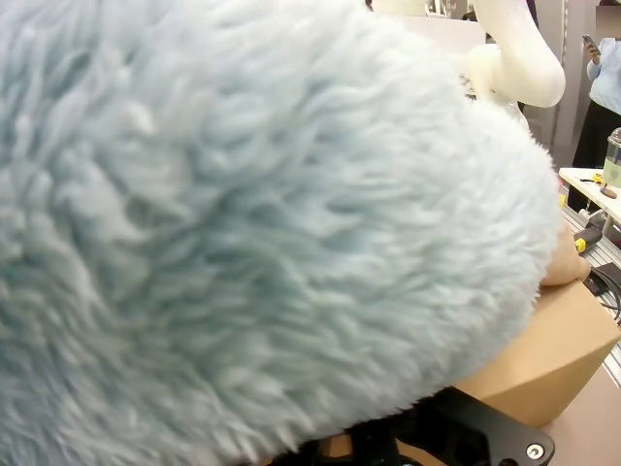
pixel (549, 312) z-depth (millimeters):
176
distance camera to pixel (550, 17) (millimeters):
2259
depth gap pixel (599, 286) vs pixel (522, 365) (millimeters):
358
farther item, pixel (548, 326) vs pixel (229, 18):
pixel (548, 326)
